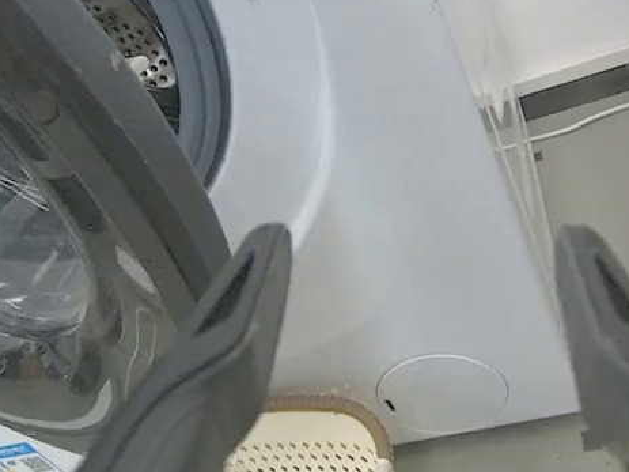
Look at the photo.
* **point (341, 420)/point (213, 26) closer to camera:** Point (213, 26).
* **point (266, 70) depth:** 420 millimeters.
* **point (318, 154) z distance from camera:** 450 millimeters.
